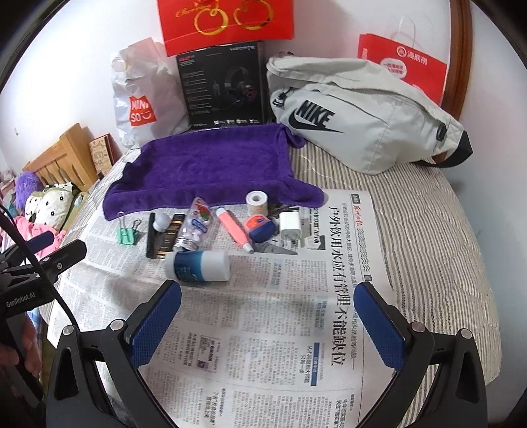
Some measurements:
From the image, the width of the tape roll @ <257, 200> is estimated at 3 cm.
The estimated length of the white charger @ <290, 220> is 4 cm.
